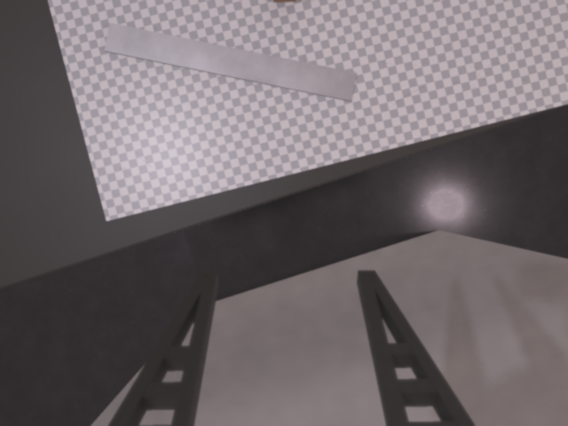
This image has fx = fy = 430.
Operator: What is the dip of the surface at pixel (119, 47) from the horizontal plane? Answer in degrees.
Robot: 0
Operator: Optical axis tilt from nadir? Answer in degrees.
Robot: 2
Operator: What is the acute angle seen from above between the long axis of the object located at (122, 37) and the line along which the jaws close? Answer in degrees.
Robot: 13
